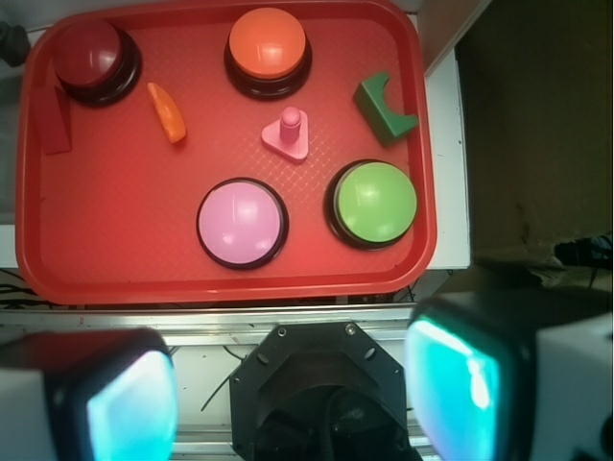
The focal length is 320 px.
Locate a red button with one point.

(90, 57)

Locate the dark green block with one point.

(384, 109)

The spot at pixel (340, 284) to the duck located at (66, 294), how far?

No duck in view, so I can't say.

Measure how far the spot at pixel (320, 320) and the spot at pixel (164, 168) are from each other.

204 millimetres

